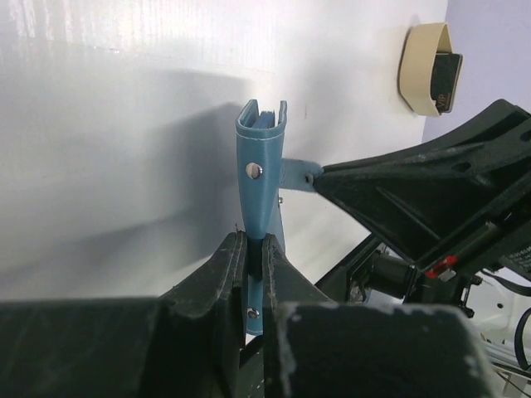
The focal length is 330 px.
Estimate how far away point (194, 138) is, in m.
0.178
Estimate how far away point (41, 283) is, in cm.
13.0
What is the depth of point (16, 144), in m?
0.113
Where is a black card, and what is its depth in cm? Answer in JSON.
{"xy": [446, 65], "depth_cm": 50.2}
